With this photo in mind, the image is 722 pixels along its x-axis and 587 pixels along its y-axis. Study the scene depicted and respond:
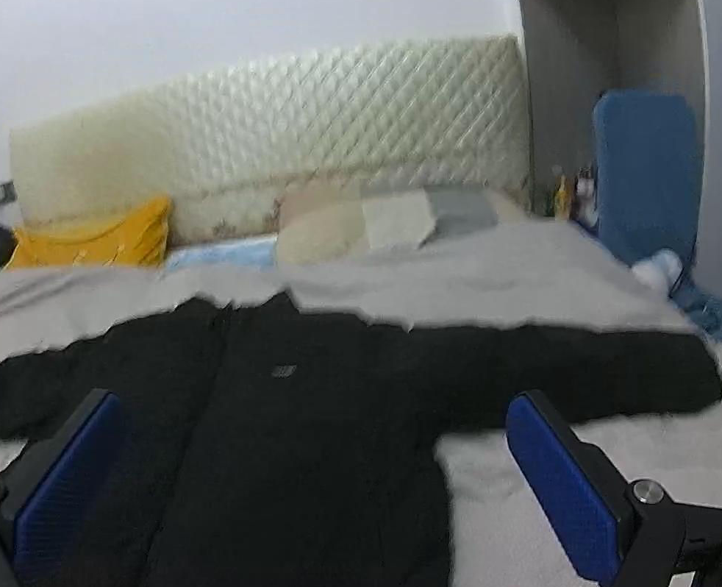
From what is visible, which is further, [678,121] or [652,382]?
[678,121]

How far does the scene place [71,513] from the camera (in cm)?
7.4

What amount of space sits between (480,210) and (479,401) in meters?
0.670

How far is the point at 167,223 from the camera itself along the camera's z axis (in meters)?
1.280

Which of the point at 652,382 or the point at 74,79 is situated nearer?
the point at 652,382

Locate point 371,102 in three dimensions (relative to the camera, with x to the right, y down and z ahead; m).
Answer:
(0.039, -0.549, 1.226)

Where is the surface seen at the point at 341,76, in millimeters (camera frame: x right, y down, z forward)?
(-46, -620, 1195)

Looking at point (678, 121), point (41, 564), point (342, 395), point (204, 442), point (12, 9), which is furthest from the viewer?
point (12, 9)

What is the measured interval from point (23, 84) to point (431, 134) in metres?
1.460

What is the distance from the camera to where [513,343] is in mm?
592

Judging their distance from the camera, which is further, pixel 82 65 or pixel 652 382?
pixel 82 65

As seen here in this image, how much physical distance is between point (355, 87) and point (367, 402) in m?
0.982

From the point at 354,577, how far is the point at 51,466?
0.330 m

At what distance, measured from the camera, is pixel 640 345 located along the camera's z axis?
0.551m

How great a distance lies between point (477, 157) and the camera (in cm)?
130.3

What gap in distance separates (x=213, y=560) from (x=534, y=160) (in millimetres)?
1388

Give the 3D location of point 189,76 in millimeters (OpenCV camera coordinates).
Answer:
(-507, -654, 1177)

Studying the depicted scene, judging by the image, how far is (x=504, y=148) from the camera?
4.254ft

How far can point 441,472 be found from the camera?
16.99 inches

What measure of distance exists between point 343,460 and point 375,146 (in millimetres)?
1022

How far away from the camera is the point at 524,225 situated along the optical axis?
101.4cm

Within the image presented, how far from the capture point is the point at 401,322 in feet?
2.373

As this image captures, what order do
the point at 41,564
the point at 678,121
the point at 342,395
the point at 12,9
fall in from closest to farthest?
the point at 41,564, the point at 342,395, the point at 678,121, the point at 12,9
